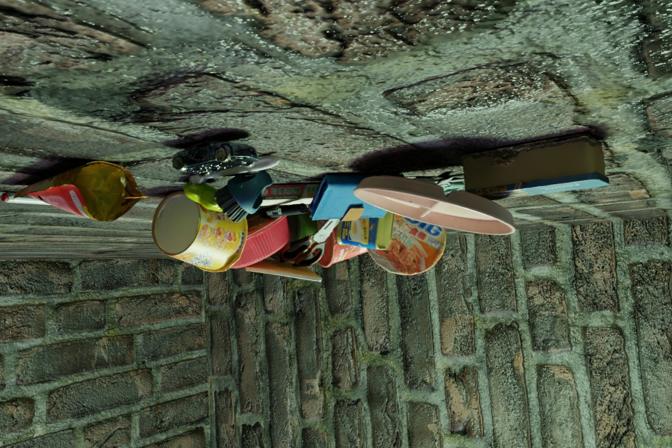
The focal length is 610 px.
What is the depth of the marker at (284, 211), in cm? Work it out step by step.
Opposite edges: (259, 213), (309, 208)
Actual span across the line of sight: about 8.4 cm
Apparent span = sqrt((309 - 259)^2 + (213 - 208)^2) = 50 px
Depth = focal length * actual span / apparent span = 610 * 8.4 / 50 = 102.5 cm
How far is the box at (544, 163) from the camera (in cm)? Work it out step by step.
Opposite edges: (464, 177), (604, 160)
Actual span across the line of sight: about 18.6 cm
Apparent span = sqrt((604 - 464)^2 + (177 - 160)^2) = 141 px
Depth = focal length * actual span / apparent span = 610 * 18.6 / 141 = 80.5 cm
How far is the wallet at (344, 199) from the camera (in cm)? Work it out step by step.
Opposite edges: (310, 214), (386, 211)
Actual span across the line of sight: about 12.2 cm
Apparent span = sqrt((386 - 310)^2 + (214 - 211)^2) = 76 px
Depth = focal length * actual span / apparent span = 610 * 12.2 / 76 = 97.9 cm
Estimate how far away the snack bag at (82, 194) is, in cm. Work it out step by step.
Opposite edges: (2, 198), (145, 196)
Actual span across the line of sight: about 19.1 cm
Apparent span = sqrt((145 - 2)^2 + (198 - 196)^2) = 143 px
Depth = focal length * actual span / apparent span = 610 * 19.1 / 143 = 81.5 cm
